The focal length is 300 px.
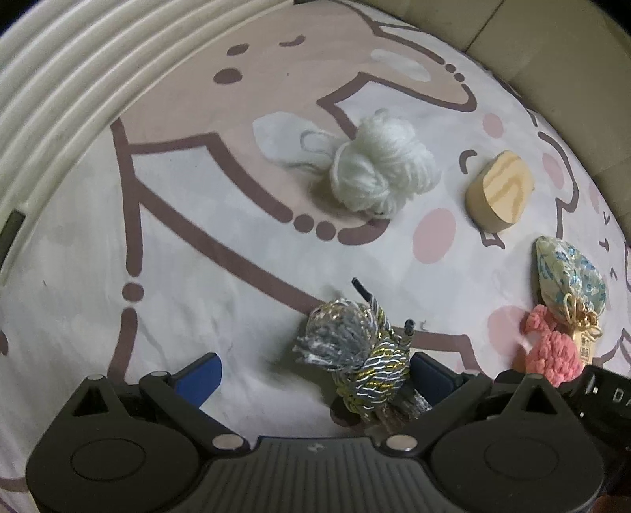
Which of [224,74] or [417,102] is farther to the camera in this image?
[417,102]

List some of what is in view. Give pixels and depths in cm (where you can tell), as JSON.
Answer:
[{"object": "bedsheet", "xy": [166, 221], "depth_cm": 16.2}, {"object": "ribbed white panel", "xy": [59, 99]}]

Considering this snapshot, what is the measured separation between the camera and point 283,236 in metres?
0.170

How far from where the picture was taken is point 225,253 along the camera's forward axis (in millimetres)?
163

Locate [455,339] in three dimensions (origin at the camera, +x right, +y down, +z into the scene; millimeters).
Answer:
(94, 34, 176)

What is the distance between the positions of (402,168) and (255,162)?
0.094m

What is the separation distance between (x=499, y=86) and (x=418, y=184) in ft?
0.897

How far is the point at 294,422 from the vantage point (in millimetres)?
150

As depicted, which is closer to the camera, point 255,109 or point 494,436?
point 494,436

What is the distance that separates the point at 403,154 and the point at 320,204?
0.061 metres

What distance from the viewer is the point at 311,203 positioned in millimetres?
177

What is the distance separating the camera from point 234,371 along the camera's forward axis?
15.1 centimetres

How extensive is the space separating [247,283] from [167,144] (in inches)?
4.77

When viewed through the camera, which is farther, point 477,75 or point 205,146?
point 477,75

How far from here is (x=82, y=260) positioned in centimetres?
15.0

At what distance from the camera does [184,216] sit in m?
0.164

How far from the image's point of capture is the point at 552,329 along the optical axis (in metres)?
0.167

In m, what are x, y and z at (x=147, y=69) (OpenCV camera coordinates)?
(-0.144, -0.189, 0.171)
